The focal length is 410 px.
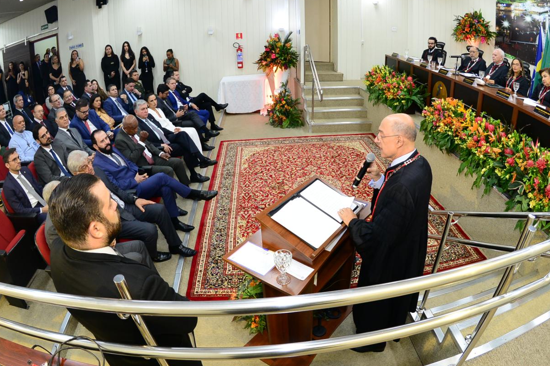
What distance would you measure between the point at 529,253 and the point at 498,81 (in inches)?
254

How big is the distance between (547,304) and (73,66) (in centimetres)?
1121

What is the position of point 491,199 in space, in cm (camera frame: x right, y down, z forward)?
(224, 17, 411)

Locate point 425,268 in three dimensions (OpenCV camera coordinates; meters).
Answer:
(1.46, 0.83, 3.92)

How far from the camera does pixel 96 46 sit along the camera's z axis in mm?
10457

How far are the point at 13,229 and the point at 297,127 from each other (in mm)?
5767

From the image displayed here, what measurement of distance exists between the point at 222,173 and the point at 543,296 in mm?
4710

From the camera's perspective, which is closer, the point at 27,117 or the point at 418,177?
the point at 418,177

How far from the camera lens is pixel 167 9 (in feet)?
33.7

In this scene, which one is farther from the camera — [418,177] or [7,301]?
[7,301]

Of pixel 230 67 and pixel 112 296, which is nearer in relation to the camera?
pixel 112 296

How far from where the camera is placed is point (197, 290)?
3.78m

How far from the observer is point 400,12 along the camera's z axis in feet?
33.7

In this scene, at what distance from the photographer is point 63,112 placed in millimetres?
5111

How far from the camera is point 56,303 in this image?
123 cm

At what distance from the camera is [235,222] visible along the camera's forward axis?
16.1 feet

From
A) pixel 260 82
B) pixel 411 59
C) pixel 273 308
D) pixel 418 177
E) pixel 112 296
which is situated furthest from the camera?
pixel 260 82

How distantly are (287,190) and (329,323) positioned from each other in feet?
9.99

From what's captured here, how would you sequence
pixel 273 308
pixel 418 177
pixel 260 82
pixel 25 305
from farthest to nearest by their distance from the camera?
1. pixel 260 82
2. pixel 25 305
3. pixel 418 177
4. pixel 273 308

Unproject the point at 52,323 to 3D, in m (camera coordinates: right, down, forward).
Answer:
(-1.69, 1.07, 3.26)

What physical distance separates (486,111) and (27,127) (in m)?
7.22

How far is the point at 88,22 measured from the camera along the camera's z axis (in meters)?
10.4

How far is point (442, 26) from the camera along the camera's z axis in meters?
10.9
